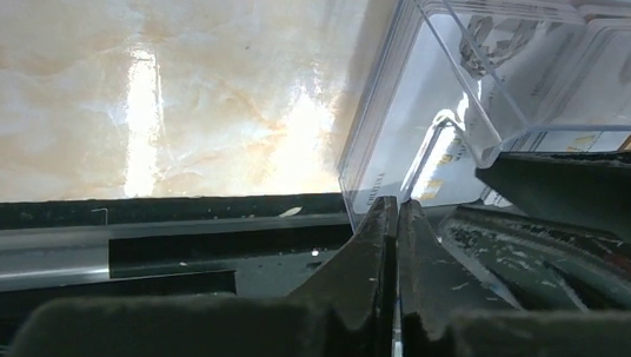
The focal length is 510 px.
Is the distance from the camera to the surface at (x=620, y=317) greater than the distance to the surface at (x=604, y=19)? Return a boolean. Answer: False
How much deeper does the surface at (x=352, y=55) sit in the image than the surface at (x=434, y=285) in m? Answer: Roughly 0.071 metres.
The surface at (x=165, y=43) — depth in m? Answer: Looks like 0.137 metres.
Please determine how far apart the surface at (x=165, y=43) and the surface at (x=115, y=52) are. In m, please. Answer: Around 0.012 metres.
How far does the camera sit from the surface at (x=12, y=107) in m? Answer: 0.144 metres from the camera.
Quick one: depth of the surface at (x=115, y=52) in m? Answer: Around 0.137 metres.
